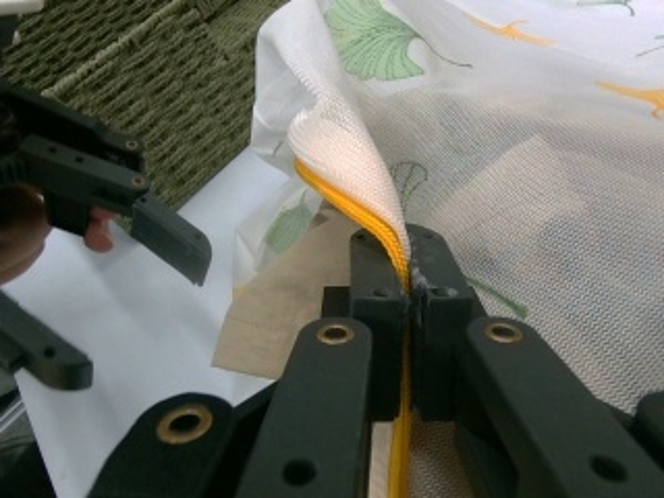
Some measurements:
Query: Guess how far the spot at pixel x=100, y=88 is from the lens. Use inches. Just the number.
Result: 12.1
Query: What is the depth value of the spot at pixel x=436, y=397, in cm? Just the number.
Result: 8.1
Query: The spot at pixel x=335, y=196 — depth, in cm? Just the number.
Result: 11.0
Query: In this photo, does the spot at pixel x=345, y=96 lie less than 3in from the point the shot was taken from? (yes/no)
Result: No
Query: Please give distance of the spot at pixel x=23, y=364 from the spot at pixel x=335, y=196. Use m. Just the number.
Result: 0.112
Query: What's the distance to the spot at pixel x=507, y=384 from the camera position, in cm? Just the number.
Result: 5.9
